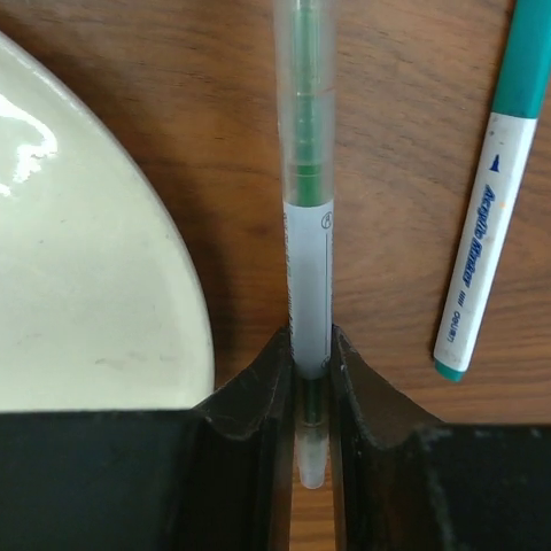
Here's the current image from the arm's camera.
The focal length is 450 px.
1. The green cap at <537, 23> stays where it is. Does the round plate at <72, 309> need to be moved left or right to reach it?
1. right
2. left
1.
2. To land on the green cap at <537, 23>, should the round plate at <72, 309> move up or down on screen?
1. down
2. up
2.
3. Is 51 millimeters of forward travel too little to carry the fingertips to the point where they line up with the green cap at <537, 23>?
1. No
2. Yes
1.
